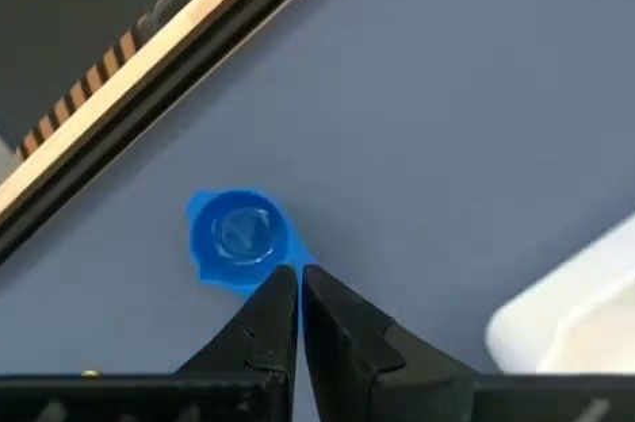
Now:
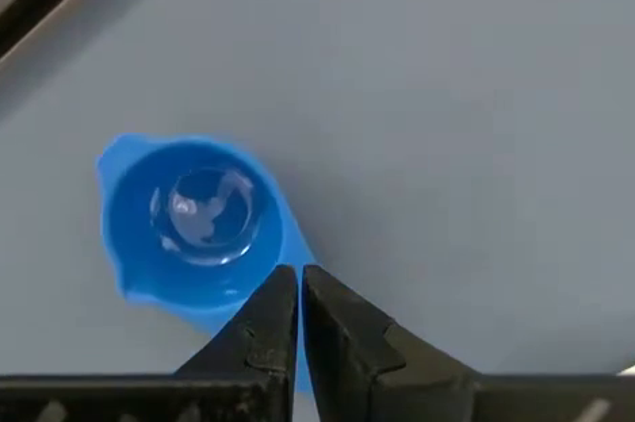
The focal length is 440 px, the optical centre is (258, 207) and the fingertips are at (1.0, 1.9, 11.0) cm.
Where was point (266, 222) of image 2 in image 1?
[279, 235]
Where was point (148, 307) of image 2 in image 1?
[214, 287]
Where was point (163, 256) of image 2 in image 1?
[221, 259]
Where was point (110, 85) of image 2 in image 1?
[191, 160]
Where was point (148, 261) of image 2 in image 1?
[214, 262]
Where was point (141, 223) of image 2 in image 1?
[209, 240]
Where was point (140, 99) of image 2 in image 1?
[209, 166]
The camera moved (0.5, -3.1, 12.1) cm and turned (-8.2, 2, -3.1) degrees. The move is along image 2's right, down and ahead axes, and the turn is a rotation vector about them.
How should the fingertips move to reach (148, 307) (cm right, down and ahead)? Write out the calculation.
Same point in image 1: (214, 287)
Lens distortion: small
Without the rotation = (214, 287) rotated by (8.2, -2, 3.1) degrees = (197, 221)
Parallax in y = 221 - 307 = -86 px
Pixels from centre = 221 - 207 = 14 px
Depth = (focal length * move down - pixels from centre * move ahead) / parallax = (440 * (-3.1) - 14 * 12.1) / (-86) = (-1364 - 169.4) / (-86) = -1533.4 / (-86) = 17.8 cm
Right of the camera = (x - centre x) * depth / focal length = (148 - 258) * 17.8 / 440 = -4.5 cm
Down from the camera = (y - centre y) * depth / focal length = (307 - 207) * 17.8 / 440 = 4.0 cm
Offset = (right, down, depth) - fingertips = (-4.5, 4.0, 17.8) - (1.0, 1.9, 11.0) = (-5.5, 2.1, 6.8) cm
If I closed now, would that point be between the fingertips? no
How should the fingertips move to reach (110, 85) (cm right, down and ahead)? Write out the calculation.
Same point in image 1: (191, 160)
Lens distortion: small
Without the rotation = (191, 160) rotated by (8.2, -2, 3.1) degrees = (178, 90)
Parallax in x = 178 - 110 = 68 px
Pixels from centre = 178 - 258 = -80 px
Depth = (focal length * move right - pixels from centre * move ahead) / parallax = (440 * 0.5 - (-80) * 12.1) / 68 = (220 - (-968)) / 68 = 1188 / 68 = 17.5 cm
Right of the camera = (x - centre x) * depth / focal length = (110 - 258) * 17.5 / 440 = -5.9 cm
Down from the camera = (y - centre y) * depth / focal length = (85 - 207) * 17.5 / 440 = -4.9 cm
Offset = (right, down, depth) - fingertips = (-5.9, -4.9, 17.5) - (1.0, 1.9, 11.0) = (-6.9, -6.8, 6.5) cm
If I closed now, would that point be between the fingertips? no
